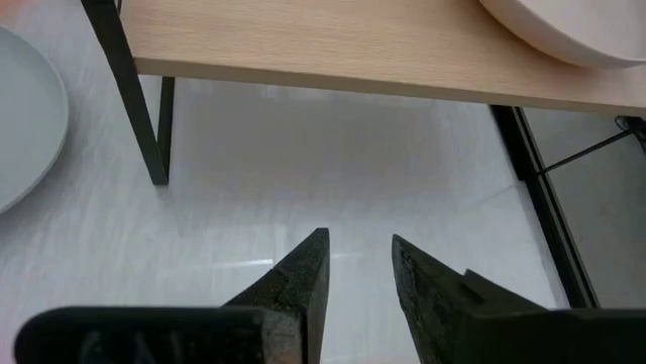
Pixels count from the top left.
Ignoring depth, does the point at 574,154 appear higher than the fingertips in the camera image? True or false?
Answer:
true
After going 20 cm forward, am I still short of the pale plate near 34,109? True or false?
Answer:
false
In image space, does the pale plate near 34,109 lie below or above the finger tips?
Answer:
above
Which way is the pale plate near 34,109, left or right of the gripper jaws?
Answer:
left
